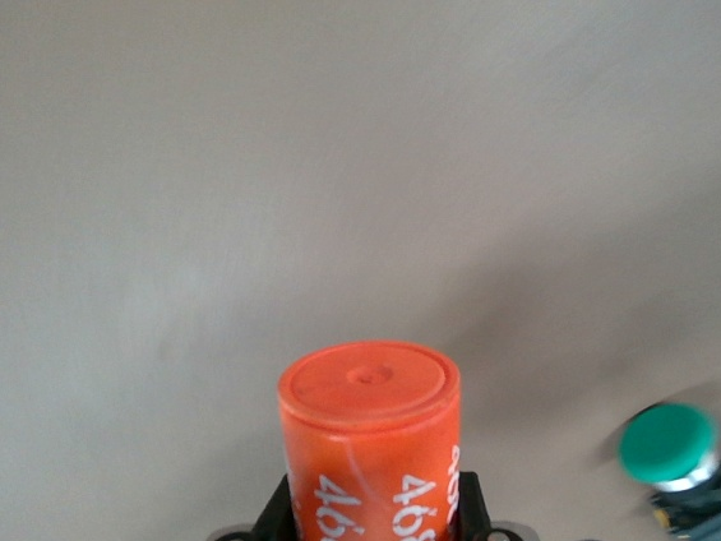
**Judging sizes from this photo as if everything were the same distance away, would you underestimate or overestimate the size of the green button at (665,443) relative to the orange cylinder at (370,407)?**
underestimate

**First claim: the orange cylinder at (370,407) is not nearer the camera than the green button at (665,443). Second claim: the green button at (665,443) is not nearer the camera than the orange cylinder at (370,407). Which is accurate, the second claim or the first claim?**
the second claim

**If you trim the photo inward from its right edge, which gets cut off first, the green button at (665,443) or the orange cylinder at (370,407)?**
the green button

